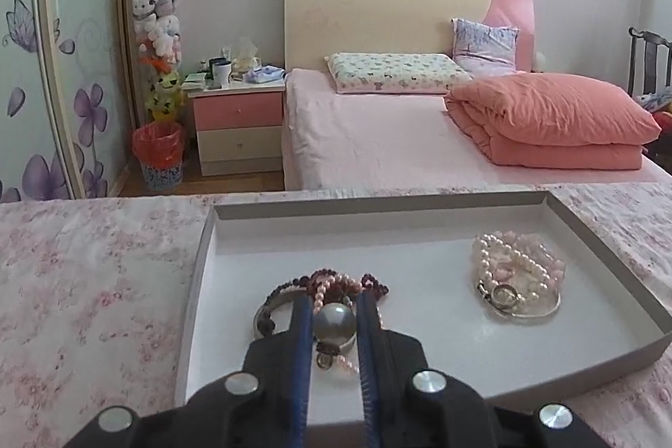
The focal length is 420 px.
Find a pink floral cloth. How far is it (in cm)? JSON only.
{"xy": [16, 321], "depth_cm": 24.4}
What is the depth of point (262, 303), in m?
0.28
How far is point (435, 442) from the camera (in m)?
0.06
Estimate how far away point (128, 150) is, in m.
2.06
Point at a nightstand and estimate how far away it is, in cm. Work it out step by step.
Position in the image: (236, 120)
Edges: (235, 80), (242, 173)
Size in the image = sqrt((242 - 235)^2 + (173 - 80)^2) = 93 px
Actual size ≈ 46.2 cm
Depth = focal length * actual size / size in the image = 420 * 46.2 / 93 = 208.6 cm
